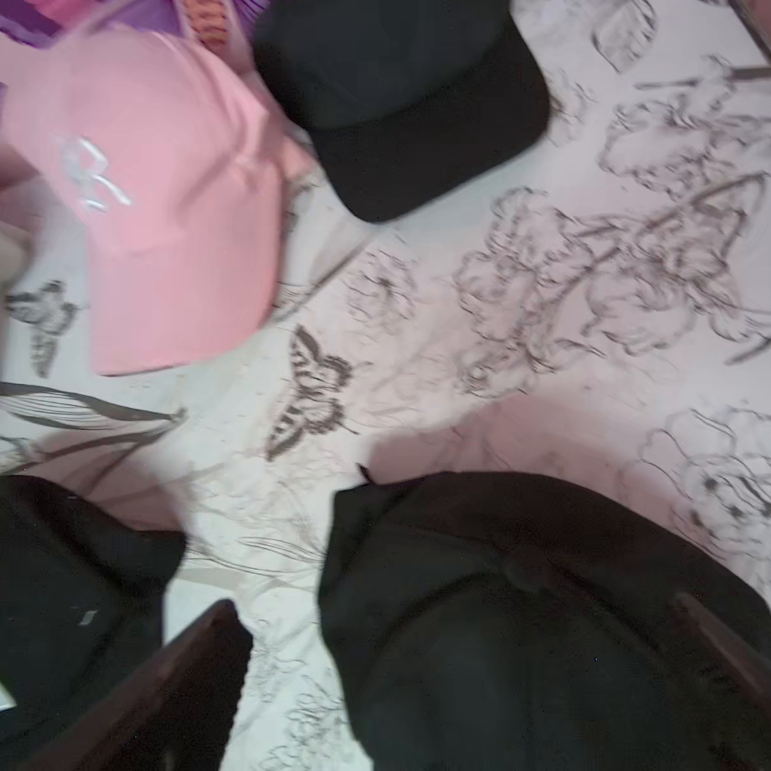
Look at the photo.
If I want to set a napkin beside the black cap at 411,84 on the side facing the pink cap at 154,140, which side of the black cap at 411,84 is that in the image, right or left? Left.
Pushing the pink cap at 154,140 over toward the black cap at 411,84: right or left, camera view? Right.
